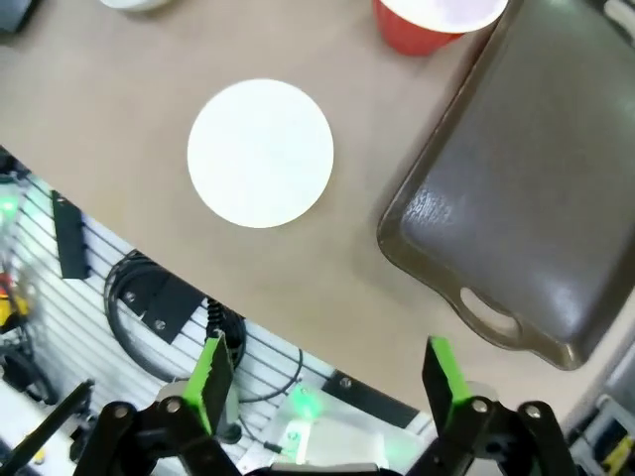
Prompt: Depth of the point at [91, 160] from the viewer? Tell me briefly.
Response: The camera is separated from the point at [91, 160] by 318 mm.

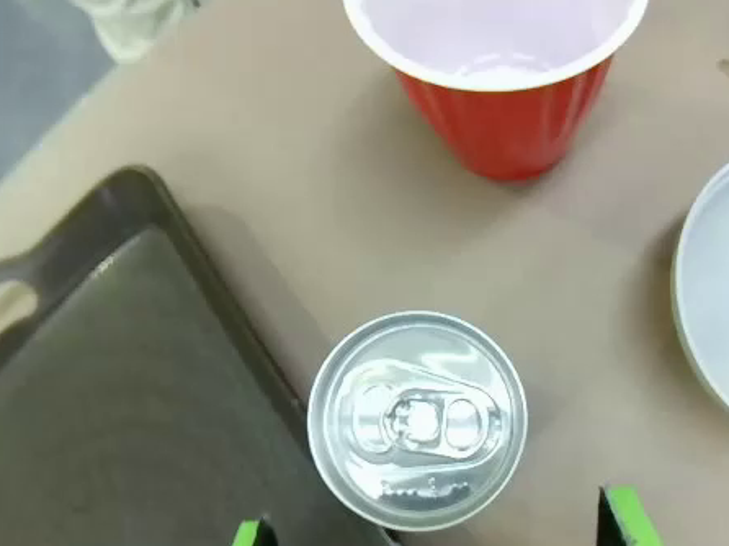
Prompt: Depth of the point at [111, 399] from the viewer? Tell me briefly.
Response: The camera is separated from the point at [111, 399] by 274 mm.

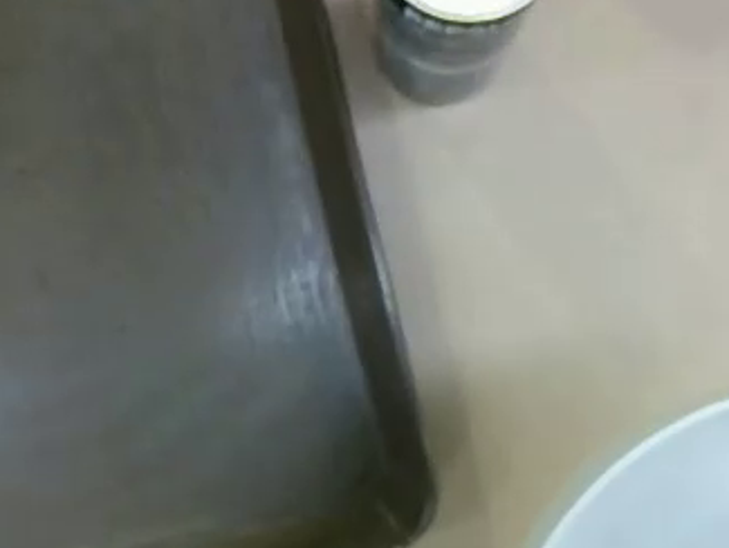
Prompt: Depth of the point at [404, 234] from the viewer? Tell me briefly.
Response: The camera is separated from the point at [404, 234] by 328 mm.

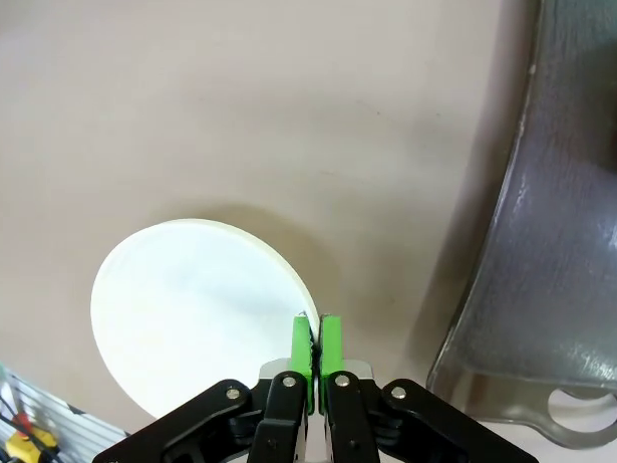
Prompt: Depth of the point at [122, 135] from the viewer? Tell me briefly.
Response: The camera is separated from the point at [122, 135] by 175 mm.

